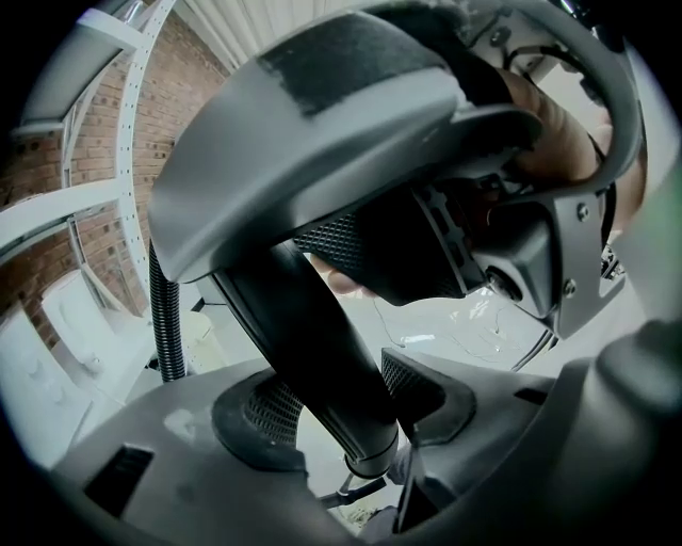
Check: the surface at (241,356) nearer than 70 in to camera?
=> yes
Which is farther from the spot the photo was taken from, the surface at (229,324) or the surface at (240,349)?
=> I think the surface at (229,324).
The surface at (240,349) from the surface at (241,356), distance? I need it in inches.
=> I get 2.4 in.
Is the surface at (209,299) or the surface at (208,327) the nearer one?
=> Going with the surface at (208,327).
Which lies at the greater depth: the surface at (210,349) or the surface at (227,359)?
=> The surface at (227,359), it's more distant.
